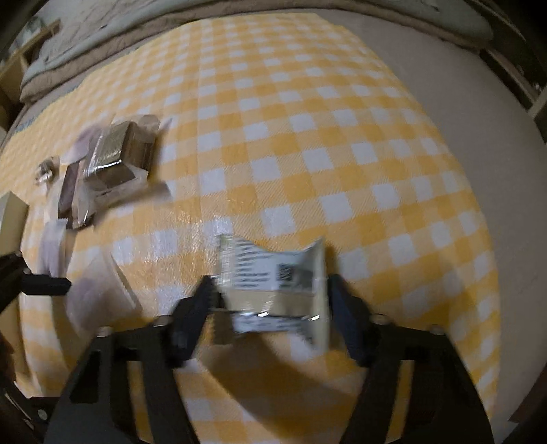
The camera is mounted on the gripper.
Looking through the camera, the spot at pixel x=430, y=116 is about 17.8 centimeters away.
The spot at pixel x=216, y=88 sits 18.1 centimeters from the camera.
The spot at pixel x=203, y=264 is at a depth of 12.5 centimeters.
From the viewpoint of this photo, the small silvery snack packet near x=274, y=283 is 10.3 centimeters away.
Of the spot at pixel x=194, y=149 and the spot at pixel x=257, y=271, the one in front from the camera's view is the spot at pixel x=257, y=271.
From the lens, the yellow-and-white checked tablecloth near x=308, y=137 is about 15.3 centimeters away.
